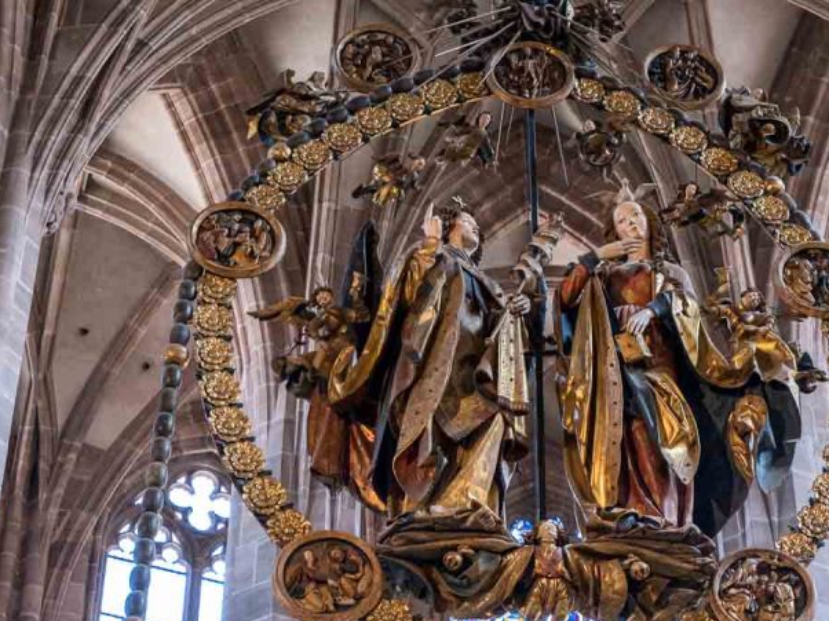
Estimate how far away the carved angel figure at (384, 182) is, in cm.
1010.2
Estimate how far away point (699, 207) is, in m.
10.078
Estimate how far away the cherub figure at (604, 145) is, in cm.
1028.1
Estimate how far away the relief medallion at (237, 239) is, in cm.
966.4
